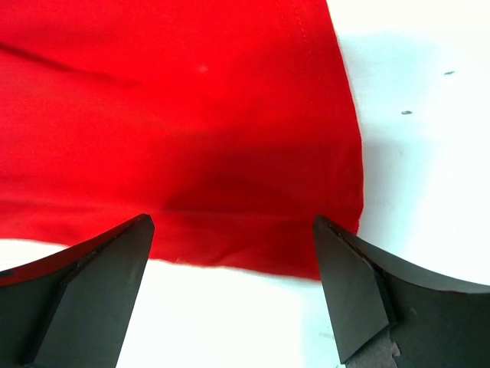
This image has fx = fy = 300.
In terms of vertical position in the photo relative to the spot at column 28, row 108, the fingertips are further down.
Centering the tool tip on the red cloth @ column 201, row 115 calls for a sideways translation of 0.015 meters to the left.
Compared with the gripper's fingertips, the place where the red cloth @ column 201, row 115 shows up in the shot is higher.
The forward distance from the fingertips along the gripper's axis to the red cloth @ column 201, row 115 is 0.039 meters.
